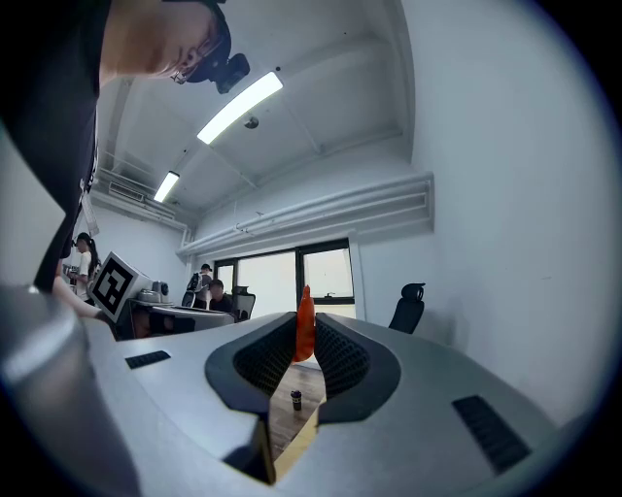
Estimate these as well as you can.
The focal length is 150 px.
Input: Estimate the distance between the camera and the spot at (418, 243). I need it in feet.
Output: 4.8
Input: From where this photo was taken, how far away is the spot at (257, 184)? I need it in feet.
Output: 9.1
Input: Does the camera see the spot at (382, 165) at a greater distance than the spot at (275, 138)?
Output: No.
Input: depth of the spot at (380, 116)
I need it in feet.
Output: 5.3
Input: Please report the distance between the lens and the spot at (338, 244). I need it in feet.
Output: 7.2
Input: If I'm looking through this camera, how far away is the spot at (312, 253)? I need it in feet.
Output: 7.8
